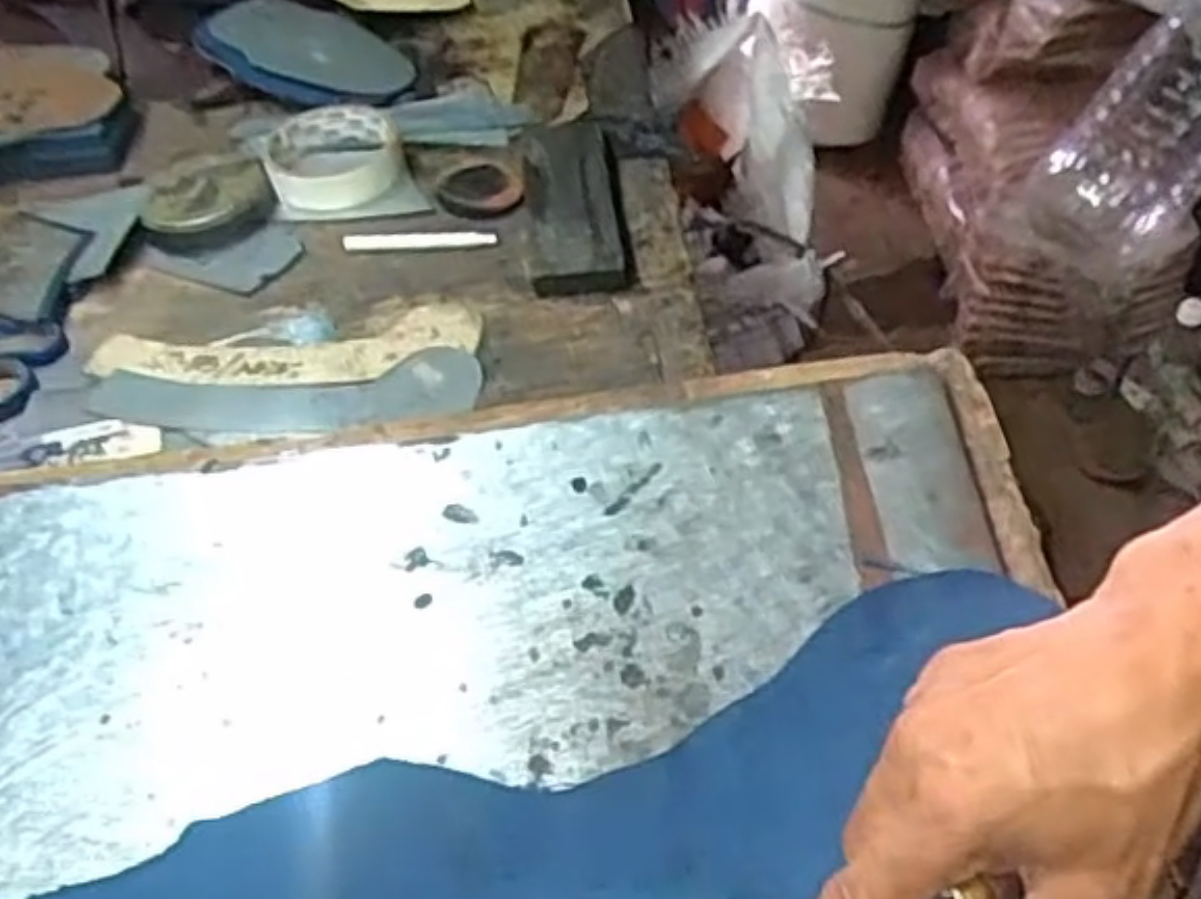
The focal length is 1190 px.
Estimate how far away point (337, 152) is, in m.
0.734
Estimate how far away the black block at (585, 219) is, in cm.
69.8
